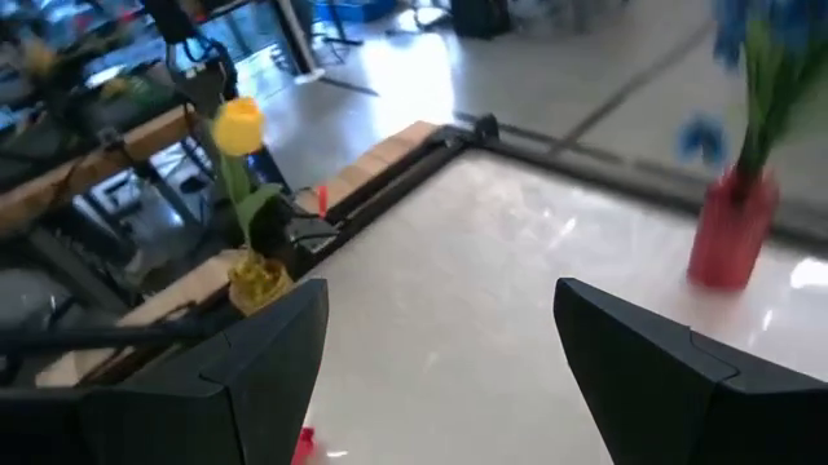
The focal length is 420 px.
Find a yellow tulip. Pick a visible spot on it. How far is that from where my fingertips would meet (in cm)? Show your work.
Where the fingertips would meet: pixel (452, 299), depth: about 10.9 cm
Yellow tulip: pixel (239, 122), depth: about 32.0 cm
Forward = object depth - fingertip depth = 32.0 - 10.9 = 21.1 cm
Right of the fingertips: about -14.2 cm
Down from the fingertips: about -10.0 cm
Total distance = sqrt(forward^2 + right^2 + down^2) = sqrt(21.1^2 + (-14.2)^2 + (-10.0)^2) = 27.3 cm
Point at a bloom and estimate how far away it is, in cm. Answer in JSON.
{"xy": [712, 141], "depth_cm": 21.7}
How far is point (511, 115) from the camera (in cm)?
237.2
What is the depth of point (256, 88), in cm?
393.9
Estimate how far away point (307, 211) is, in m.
0.69
